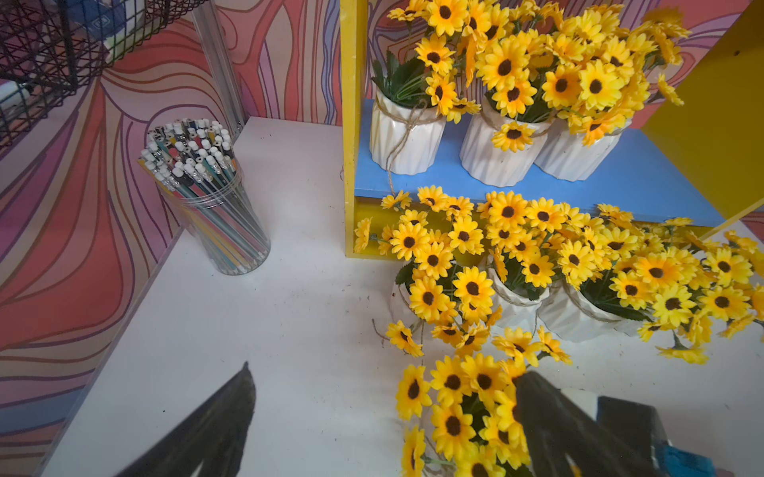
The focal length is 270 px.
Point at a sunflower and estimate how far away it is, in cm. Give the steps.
Position in the image: (452, 434)
Opposite edges: (433, 433), (474, 430)
Apparent size = √((474 - 433)² + (433 - 430)²) = 41 px
Physical size ≈ 2.7 cm
Depth = focal length × physical size / apparent size = 270 × 2.7 / 41 = 17.8 cm
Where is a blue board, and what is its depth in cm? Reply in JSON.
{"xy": [635, 181], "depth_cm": 37.8}
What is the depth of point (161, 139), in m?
0.257
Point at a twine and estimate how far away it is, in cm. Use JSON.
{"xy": [418, 110], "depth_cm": 27.6}
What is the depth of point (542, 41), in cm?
25.2
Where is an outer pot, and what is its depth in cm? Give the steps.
Position in the image: (415, 158)
Opposite edges: (370, 128), (437, 147)
Apparent size = √((437 - 370)² + (147 - 128)²) = 70 px
Physical size ≈ 8.2 cm
Depth = focal length × physical size / apparent size = 270 × 8.2 / 70 = 31.6 cm
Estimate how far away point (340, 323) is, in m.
0.365
